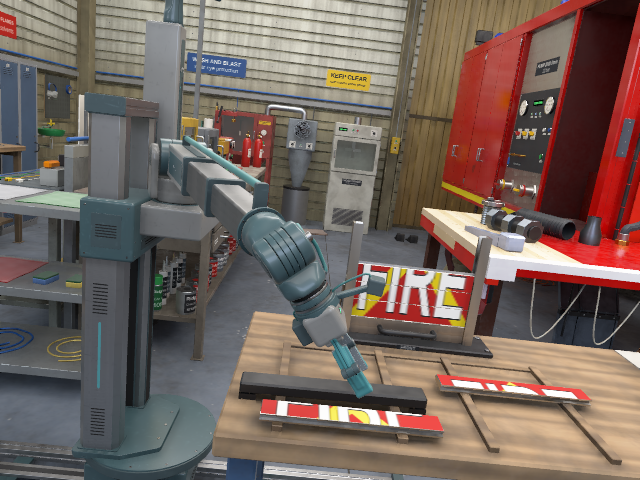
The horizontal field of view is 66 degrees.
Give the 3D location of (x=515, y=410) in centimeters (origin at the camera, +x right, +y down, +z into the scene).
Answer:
(34.7, 30.3, 86.9)

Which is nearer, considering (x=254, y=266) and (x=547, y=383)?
(x=547, y=383)

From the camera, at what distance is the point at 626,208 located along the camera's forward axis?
2703mm

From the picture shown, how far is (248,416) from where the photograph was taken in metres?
0.76

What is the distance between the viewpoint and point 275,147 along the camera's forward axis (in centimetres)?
689.5

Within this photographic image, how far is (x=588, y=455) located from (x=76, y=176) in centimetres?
246.9

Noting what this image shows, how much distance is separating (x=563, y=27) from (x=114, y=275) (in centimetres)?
346.0

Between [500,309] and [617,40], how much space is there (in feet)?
7.11

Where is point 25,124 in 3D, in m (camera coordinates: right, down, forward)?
(-2.822, -1.107, 4.688)

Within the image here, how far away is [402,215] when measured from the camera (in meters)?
7.32

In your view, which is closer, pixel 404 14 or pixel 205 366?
pixel 205 366

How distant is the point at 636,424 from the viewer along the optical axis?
872mm

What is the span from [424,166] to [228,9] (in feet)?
11.32

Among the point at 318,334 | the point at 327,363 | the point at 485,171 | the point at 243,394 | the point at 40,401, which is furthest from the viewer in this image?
the point at 485,171

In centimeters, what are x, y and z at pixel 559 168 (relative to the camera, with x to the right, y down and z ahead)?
(163.9, -48.9, 334.9)

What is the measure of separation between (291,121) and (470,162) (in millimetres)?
2470

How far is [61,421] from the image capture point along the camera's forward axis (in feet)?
6.67

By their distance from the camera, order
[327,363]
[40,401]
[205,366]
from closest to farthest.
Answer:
[327,363] → [40,401] → [205,366]

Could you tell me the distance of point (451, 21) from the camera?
6.73m

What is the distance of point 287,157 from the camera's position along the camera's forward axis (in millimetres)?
6915

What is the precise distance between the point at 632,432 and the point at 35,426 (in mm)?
2084

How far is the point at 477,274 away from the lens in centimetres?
105.9
